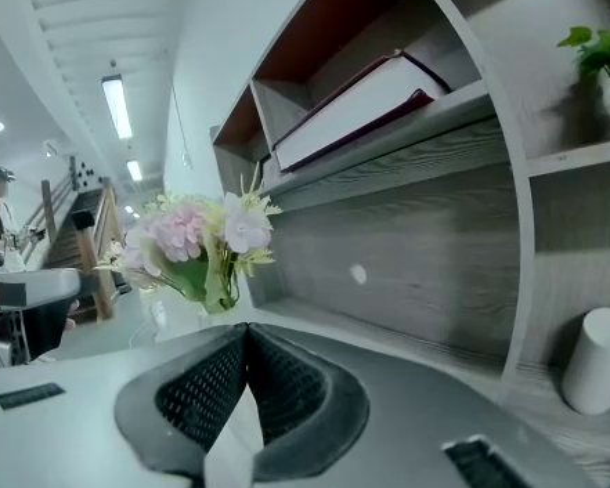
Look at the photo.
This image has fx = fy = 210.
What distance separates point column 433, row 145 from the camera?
26.2 cm
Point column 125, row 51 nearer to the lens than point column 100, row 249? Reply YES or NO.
YES
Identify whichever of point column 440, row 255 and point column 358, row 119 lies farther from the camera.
Point column 440, row 255
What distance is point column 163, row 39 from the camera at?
108.6 cm
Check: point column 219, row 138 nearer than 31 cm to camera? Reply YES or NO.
NO
